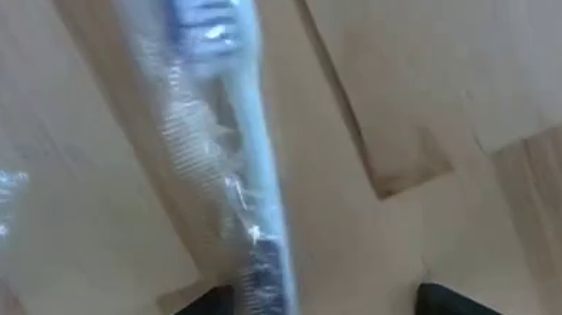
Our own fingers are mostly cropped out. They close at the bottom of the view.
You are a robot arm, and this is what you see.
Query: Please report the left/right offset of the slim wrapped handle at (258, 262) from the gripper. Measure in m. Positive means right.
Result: -0.018
